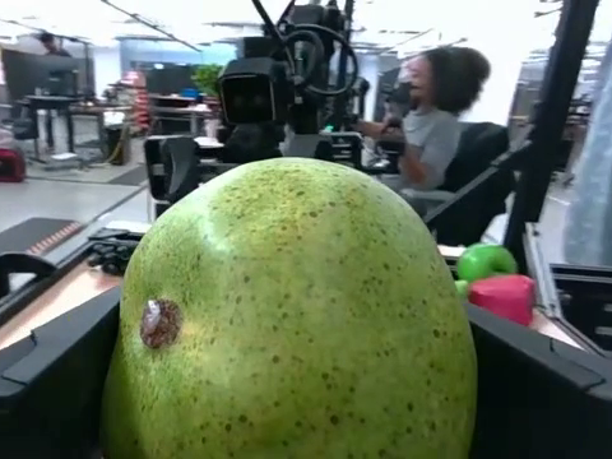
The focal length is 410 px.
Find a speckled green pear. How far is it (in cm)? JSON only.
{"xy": [296, 355], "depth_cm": 6.3}
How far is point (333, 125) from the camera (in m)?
0.36
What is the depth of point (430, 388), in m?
0.06
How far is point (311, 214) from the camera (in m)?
0.07
